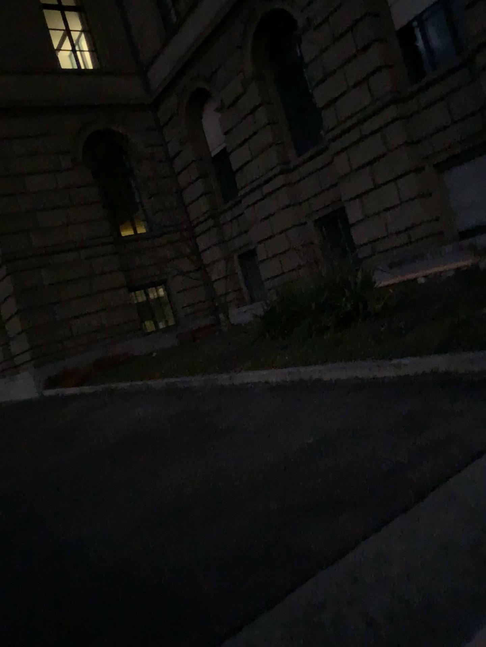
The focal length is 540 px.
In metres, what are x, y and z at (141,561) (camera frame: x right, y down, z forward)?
(-0.41, 1.02, 2.23)

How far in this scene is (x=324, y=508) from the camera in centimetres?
222

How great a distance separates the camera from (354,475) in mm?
2486

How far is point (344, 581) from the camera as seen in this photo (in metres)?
1.65

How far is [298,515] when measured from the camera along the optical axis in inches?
87.5

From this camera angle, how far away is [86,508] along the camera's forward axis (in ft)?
10.5

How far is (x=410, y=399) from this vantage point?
3508 millimetres

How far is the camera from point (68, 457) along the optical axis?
479 centimetres

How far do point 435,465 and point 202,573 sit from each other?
108cm

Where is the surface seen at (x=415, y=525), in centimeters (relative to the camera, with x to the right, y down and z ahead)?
(60, 73, 186)

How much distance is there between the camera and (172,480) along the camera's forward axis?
10.7ft

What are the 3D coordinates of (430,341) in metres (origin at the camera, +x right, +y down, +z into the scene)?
(1.55, 0.20, 4.41)

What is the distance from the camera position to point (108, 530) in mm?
2701

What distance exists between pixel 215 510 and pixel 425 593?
4.13 ft

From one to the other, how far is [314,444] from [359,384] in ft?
4.65
